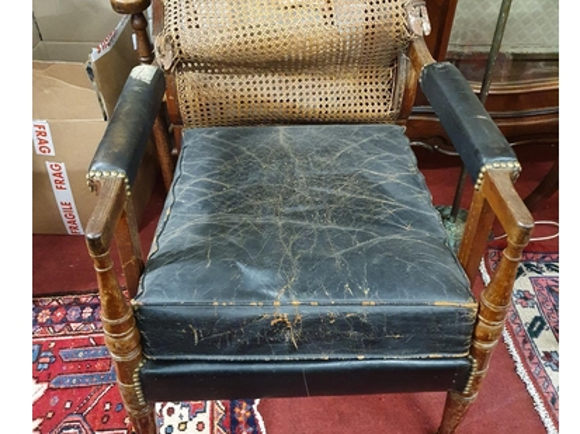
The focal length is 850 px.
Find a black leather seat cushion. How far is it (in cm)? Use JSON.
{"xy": [302, 252], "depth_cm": 142.4}
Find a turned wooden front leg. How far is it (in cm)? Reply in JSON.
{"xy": [120, 322], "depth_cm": 132.3}
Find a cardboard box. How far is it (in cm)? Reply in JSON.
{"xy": [75, 101], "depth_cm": 191.7}
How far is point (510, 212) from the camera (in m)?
1.294
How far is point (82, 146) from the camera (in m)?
1.963
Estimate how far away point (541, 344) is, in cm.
189.2
